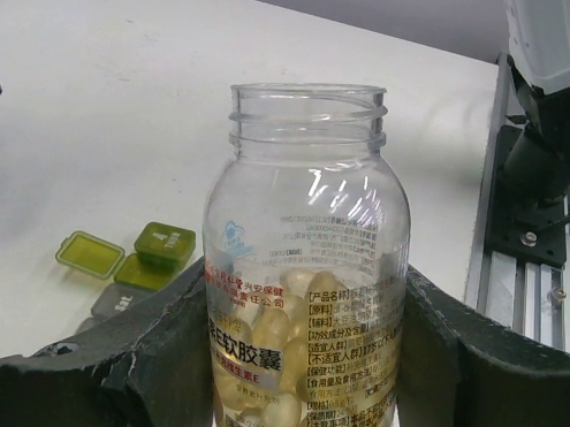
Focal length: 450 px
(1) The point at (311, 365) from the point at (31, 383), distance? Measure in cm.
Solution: They're about 6.1 cm apart.
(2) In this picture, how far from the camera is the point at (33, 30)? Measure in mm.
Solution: It's about 590 mm away.
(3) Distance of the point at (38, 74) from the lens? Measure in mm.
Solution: Its depth is about 524 mm.
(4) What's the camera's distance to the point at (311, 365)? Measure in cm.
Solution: 9.7 cm, roughly.
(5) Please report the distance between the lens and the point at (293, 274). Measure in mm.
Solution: It's about 94 mm away.
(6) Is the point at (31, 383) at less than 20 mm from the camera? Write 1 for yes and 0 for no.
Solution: 0
